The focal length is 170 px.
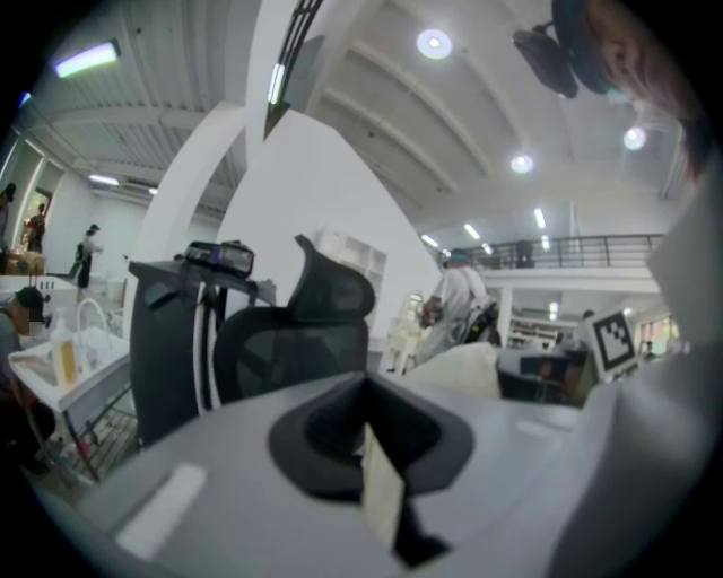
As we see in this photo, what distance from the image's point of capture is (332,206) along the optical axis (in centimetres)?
212.6

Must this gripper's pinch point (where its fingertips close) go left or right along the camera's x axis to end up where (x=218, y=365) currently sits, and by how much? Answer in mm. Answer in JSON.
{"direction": "left", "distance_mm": 171}

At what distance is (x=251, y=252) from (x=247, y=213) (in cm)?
148.3

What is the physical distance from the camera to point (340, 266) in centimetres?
47.7

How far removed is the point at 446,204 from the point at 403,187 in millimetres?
1551

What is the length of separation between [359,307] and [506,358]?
0.397 metres

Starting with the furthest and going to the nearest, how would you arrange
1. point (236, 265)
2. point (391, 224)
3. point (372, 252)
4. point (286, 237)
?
point (391, 224), point (372, 252), point (286, 237), point (236, 265)

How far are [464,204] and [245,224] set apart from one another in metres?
5.687

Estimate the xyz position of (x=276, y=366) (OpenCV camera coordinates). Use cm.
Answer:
(-12.7, 11.5, 22.2)

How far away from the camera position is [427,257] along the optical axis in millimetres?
3004

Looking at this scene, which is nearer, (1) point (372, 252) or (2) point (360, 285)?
(2) point (360, 285)

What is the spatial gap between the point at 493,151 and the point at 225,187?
603.1 centimetres

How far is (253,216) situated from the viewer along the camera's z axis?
66.19 inches

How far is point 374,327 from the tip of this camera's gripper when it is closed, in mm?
2387

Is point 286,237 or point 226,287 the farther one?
point 286,237

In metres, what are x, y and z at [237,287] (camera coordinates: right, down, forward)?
(-0.498, -0.003, 0.592)

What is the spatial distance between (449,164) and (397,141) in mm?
1620

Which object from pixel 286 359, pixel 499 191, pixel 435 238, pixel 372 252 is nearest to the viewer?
pixel 286 359

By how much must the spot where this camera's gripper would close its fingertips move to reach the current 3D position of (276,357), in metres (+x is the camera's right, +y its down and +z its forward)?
(-0.135, 0.049, 0.115)

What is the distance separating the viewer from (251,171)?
1611 millimetres

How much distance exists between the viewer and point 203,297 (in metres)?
0.507

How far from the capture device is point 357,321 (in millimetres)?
528

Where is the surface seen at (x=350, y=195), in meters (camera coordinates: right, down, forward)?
(-0.168, -1.315, 2.245)

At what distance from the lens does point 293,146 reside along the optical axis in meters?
1.809

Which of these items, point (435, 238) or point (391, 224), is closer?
point (391, 224)

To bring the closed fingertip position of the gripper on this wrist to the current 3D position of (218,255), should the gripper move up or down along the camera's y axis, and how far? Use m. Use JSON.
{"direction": "up", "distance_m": 0.184}

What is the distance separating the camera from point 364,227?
2359 mm
